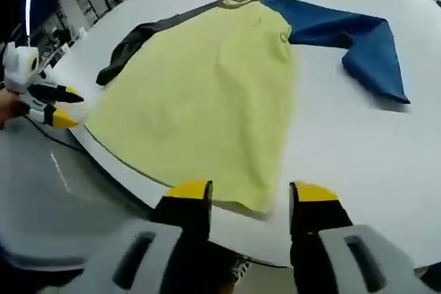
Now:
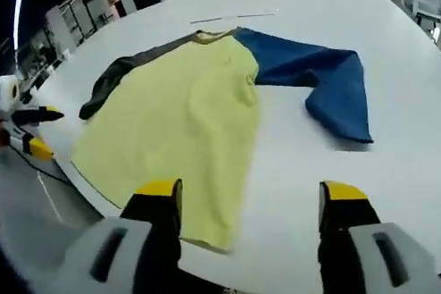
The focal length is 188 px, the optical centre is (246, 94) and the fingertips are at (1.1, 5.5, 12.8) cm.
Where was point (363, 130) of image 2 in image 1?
[399, 91]
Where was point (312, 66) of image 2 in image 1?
[345, 29]
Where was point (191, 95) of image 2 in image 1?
[221, 54]
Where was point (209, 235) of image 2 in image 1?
[244, 197]
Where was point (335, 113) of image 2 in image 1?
[372, 73]
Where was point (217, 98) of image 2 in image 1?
[249, 56]
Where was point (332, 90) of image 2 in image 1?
[367, 51]
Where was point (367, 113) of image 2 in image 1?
[401, 77]
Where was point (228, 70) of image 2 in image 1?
[258, 30]
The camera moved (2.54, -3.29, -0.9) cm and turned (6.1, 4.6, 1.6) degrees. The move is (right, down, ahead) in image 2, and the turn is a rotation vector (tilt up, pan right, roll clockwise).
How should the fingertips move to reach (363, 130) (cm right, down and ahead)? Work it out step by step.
Match in image 1: (399, 91)
Lens distortion: too large to triangulate
Estimated depth ~ 18.8 cm
Right of the camera ~ 13.8 cm
Down from the camera ~ 4.2 cm
From the fingertips = (right, down, depth) - fingertips = (13.8, 4.2, 18.8) - (1.1, 5.5, 12.8) = (12.7, -1.3, 6.0) cm
Between the fingers? no
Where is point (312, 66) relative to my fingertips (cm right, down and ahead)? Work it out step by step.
Match in image 1: (345, 29)
Lens distortion: too large to triangulate
Estimated depth ~ 28.5 cm
Right of the camera ~ 10.4 cm
Down from the camera ~ -4.5 cm
From the fingertips = (right, down, depth) - fingertips = (10.4, -4.5, 28.5) - (1.1, 5.5, 12.8) = (9.3, -10.0, 15.7) cm
Between the fingers? no
